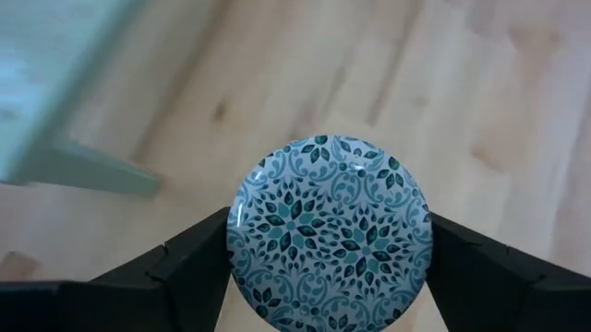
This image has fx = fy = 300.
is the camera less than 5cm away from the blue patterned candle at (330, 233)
no
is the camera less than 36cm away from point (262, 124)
yes
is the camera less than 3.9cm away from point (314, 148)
no
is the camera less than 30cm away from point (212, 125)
yes
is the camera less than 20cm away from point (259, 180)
yes
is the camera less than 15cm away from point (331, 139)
yes
